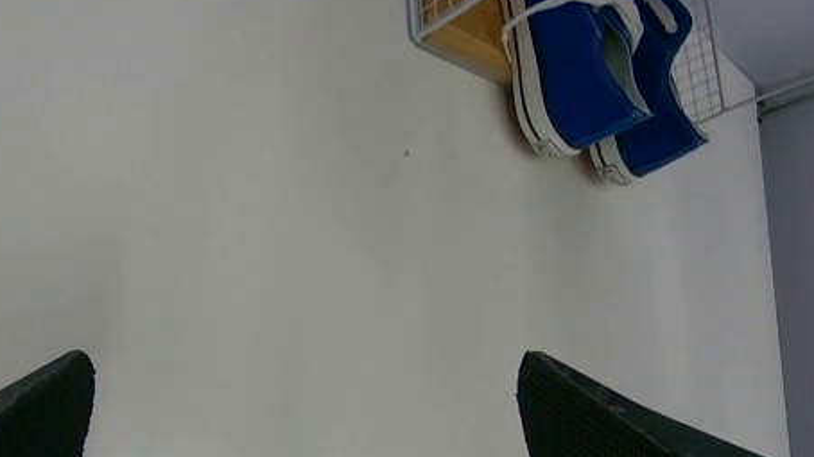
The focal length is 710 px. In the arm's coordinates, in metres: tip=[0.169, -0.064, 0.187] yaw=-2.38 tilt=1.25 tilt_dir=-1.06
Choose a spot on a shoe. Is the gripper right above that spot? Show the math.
Shoe: at (571, 33)
Where the gripper would land: (48, 437)
Offset right in the picture ≈ 0.309 m
Offset up in the picture ≈ 0.290 m
Picture right, in the arm's axes = (cos(yaw), sin(yaw)) = (cos(-2.38), sin(-2.38)) = (-0.724, -0.690)
Picture up, in the arm's axes = (-sin(yaw), cos(yaw)) = (0.690, -0.724)
Move = offset right · picture right + offset up · picture up = 0.309 · (-0.724, -0.690) + 0.290 · (0.690, -0.724) = (-0.024, -0.423) m
Goal = tip + move = (0.169, -0.064) + (-0.024, -0.423) = (0.145, -0.487) m
Distance to move = √((-0.024)² + (-0.423)²) = 0.424 m
Lined up (within 0.02 m)? 0.424 ≥ 0.02, so no
